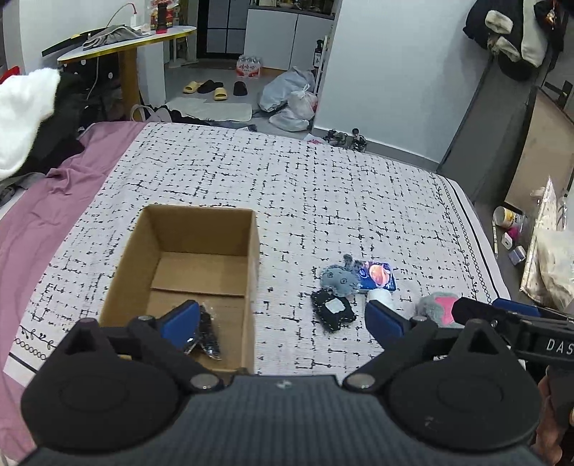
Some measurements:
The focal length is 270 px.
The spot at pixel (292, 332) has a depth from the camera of 329 mm.
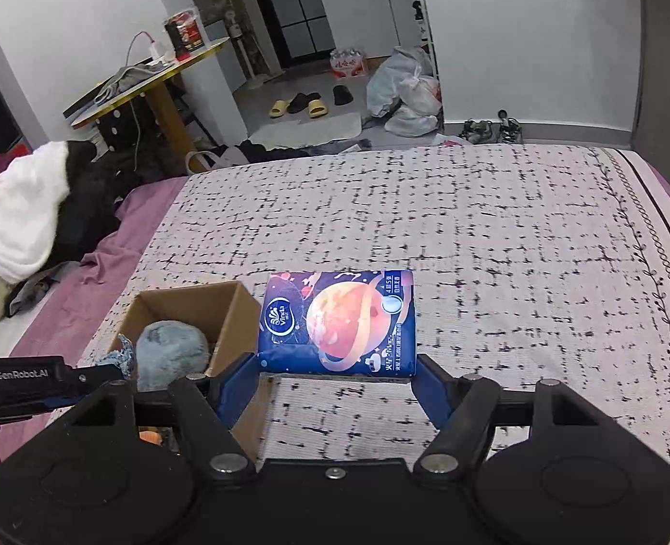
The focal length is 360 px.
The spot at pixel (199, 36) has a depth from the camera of 925 mm.
